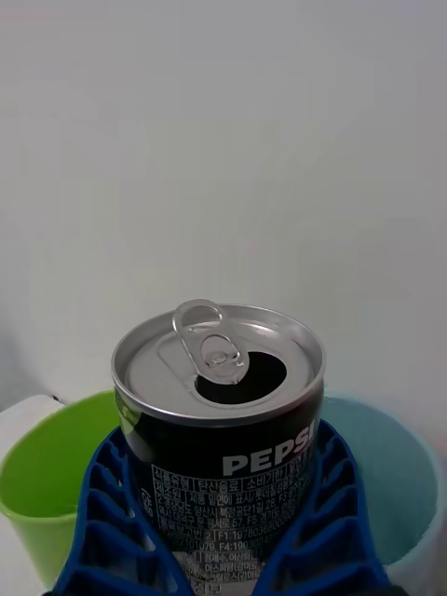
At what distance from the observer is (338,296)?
1.047 feet

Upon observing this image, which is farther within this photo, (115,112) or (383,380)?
(115,112)

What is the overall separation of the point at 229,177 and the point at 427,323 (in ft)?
0.700

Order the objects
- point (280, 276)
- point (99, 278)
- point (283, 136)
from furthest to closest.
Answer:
point (99, 278)
point (280, 276)
point (283, 136)

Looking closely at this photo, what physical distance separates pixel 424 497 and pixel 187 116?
368 mm

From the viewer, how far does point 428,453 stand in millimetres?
234

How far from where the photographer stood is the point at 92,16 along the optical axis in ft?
1.263

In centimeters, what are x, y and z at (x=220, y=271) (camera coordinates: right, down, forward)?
(0.1, -3.2, 39.6)

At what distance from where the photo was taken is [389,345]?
30.4 cm

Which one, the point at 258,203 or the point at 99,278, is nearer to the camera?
the point at 258,203

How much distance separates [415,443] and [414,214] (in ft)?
0.526

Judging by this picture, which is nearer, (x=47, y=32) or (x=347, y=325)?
(x=347, y=325)

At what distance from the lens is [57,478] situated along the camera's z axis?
1.186 ft

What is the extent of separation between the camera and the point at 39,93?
1.598 ft

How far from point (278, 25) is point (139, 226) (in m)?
0.259

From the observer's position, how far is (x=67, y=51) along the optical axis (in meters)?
0.427

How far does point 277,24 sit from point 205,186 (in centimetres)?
14.7

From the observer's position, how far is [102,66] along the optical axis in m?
0.400

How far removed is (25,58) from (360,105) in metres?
0.459

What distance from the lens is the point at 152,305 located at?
19.43 inches

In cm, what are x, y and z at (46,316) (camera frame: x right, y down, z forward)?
(-35.0, 3.1, 73.4)

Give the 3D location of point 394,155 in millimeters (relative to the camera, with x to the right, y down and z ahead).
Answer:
(123, -102, 255)

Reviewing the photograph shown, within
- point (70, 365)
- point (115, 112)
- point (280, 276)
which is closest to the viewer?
point (280, 276)
